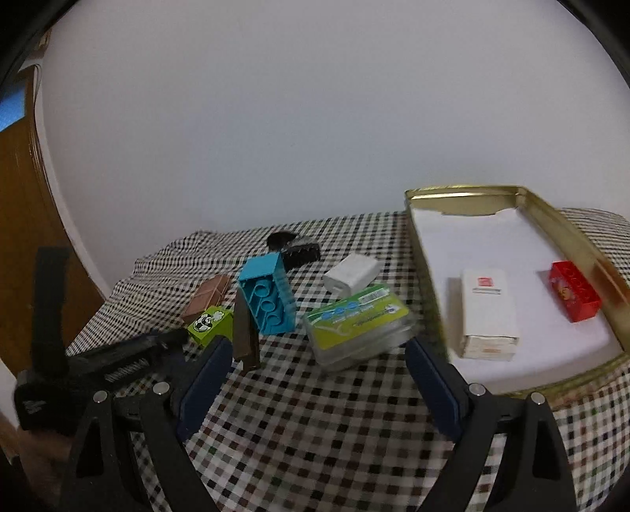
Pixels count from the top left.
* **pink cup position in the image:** Can't see any pink cup
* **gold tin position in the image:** (464, 192)
